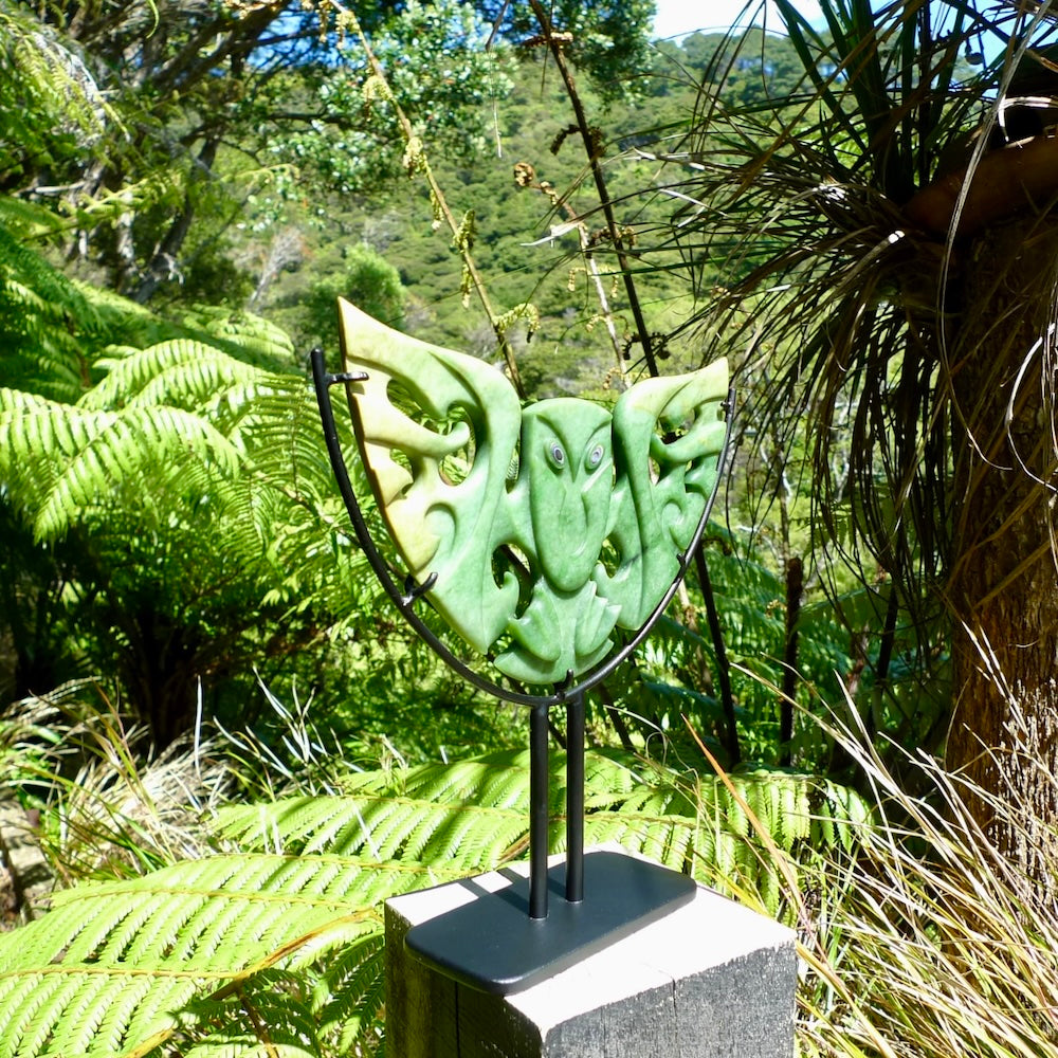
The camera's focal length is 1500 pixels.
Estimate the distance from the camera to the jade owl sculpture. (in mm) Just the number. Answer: 990
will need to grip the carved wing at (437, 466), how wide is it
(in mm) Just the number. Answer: 93
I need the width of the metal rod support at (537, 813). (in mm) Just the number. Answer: 12
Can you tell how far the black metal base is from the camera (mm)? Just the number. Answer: 1004
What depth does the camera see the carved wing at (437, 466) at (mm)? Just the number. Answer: 929
